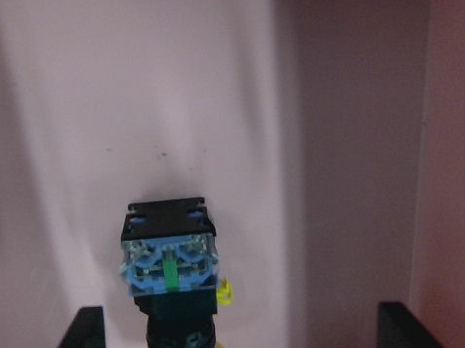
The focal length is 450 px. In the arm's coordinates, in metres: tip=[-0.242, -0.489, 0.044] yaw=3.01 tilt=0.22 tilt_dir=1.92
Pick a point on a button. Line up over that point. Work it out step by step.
Button: at (171, 296)
Spot straight below the gripper: (221, 254)
Offset right in the image ~ -0.023 m
Offset up in the image ~ 0.001 m
Image right, in the arm's axes = (cos(yaw), sin(yaw)) = (cos(3.01), sin(3.01)) = (-0.991, 0.131)
Image up, in the arm's axes = (-sin(yaw), cos(yaw)) = (-0.131, -0.991)
Move = offset right * image right + offset up * image up = -0.023 * (-0.991, 0.131) + 0.001 * (-0.131, -0.991) = (0.023, -0.004) m
New position = tip + move = (-0.242, -0.489) + (0.023, -0.004) = (-0.219, -0.493) m
Length of the move = sqrt(0.023**2 + (-0.004)**2) = 0.023 m
Lined up already (within 0.02 m)? 0.023 >= 0.02, so no
